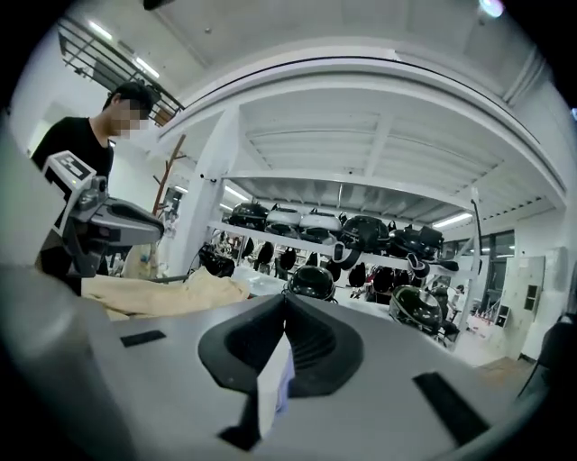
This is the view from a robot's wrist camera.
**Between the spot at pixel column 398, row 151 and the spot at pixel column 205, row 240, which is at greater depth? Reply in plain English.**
Depth comparison of the spot at pixel column 398, row 151 and the spot at pixel column 205, row 240: the farther is the spot at pixel column 398, row 151.

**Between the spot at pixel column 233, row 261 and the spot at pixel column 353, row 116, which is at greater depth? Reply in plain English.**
Depth comparison of the spot at pixel column 233, row 261 and the spot at pixel column 353, row 116: the farther is the spot at pixel column 353, row 116.

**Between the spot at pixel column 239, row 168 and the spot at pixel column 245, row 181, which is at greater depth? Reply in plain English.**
Depth comparison of the spot at pixel column 239, row 168 and the spot at pixel column 245, row 181: the farther is the spot at pixel column 239, row 168.

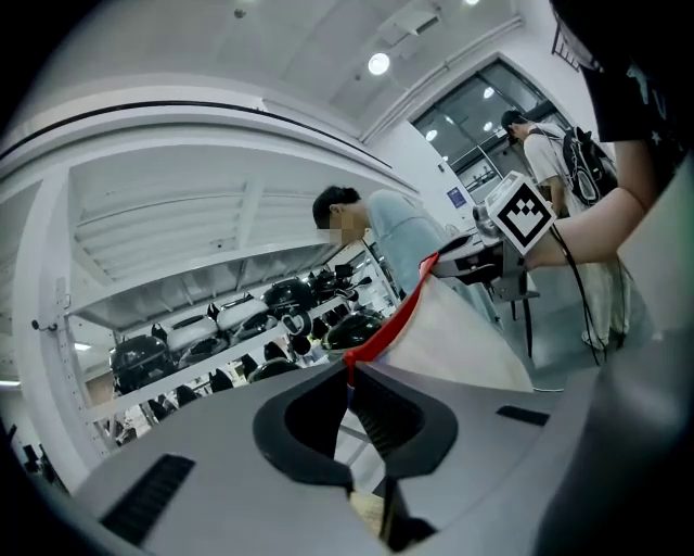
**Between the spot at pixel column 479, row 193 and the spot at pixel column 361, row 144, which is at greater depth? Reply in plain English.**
Depth comparison of the spot at pixel column 479, row 193 and the spot at pixel column 361, row 144: the farther is the spot at pixel column 361, row 144.

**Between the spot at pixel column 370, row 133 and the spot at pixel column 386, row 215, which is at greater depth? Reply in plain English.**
Depth comparison of the spot at pixel column 370, row 133 and the spot at pixel column 386, row 215: the farther is the spot at pixel column 370, row 133.

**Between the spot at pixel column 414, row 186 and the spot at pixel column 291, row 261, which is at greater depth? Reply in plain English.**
Depth comparison of the spot at pixel column 414, row 186 and the spot at pixel column 291, row 261: the farther is the spot at pixel column 414, row 186.

